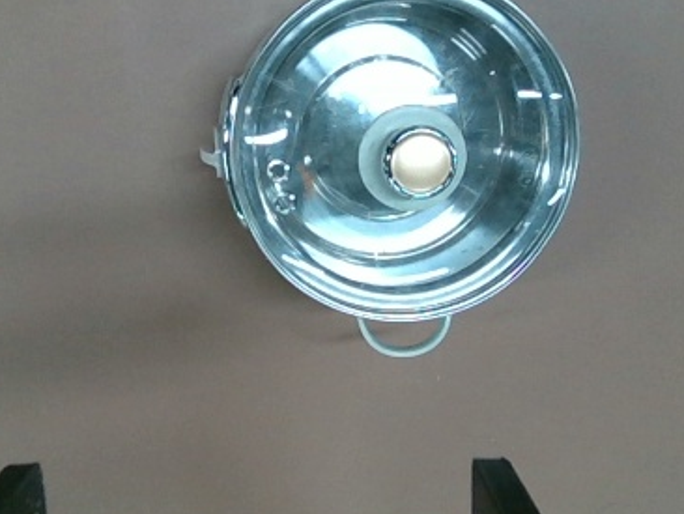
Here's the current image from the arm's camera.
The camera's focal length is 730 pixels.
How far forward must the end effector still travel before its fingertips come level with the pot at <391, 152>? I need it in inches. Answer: 11.2 inches
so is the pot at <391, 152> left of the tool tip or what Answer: No
